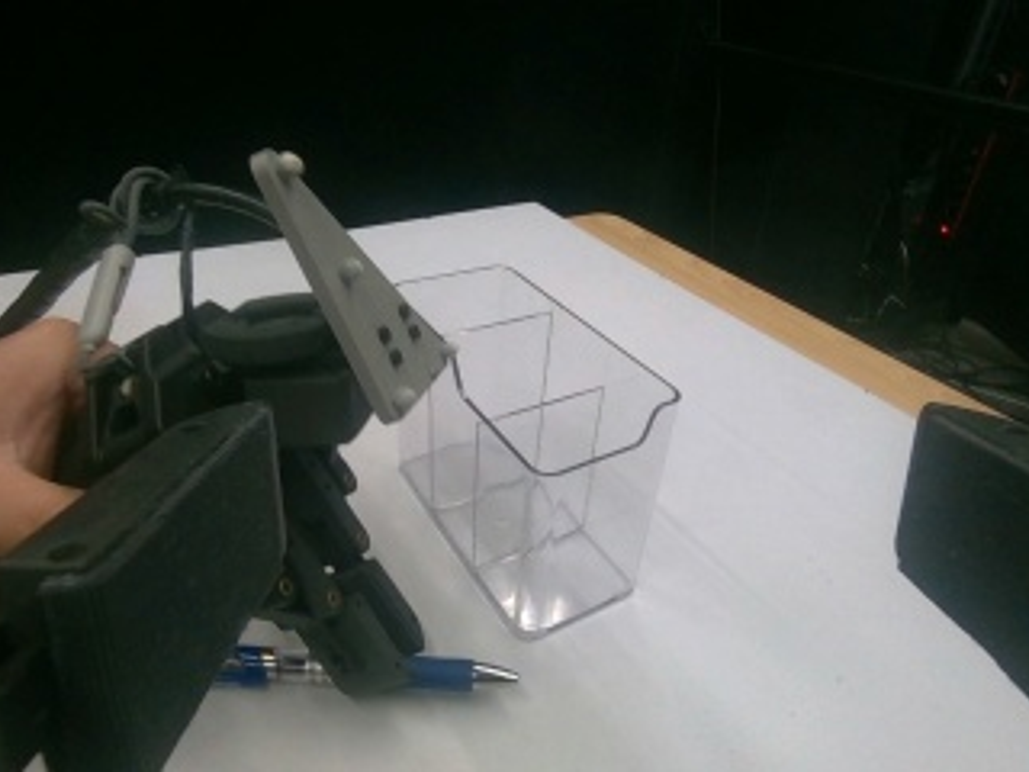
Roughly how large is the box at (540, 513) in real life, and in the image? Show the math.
Real size ≈ 14.6 cm
Edge pixels: (540, 291), (540, 635)
Apparent size = 635 - 291 = 344 px
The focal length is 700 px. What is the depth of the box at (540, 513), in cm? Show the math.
Distance from the camera = focal length · real size / apparent size = 700 · 14.6 / 344 = 29.7 cm
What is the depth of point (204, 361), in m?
0.185
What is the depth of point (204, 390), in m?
0.186
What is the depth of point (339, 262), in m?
0.178
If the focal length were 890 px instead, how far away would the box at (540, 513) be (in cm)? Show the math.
Distance from the camera = focal length · real size / apparent size = 890 · 14.6 / 344 = 37.8 cm
